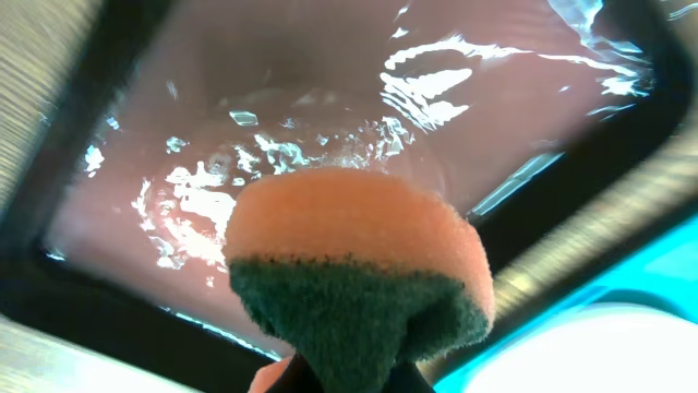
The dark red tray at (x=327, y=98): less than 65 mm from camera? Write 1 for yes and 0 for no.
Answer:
0
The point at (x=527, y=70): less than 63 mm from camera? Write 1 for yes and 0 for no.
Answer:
0
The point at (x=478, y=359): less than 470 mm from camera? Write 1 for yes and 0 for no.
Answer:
1
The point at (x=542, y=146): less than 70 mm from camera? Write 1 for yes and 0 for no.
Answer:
0
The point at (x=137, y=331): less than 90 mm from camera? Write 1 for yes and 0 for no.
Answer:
0
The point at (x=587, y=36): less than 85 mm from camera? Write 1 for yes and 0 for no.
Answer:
0
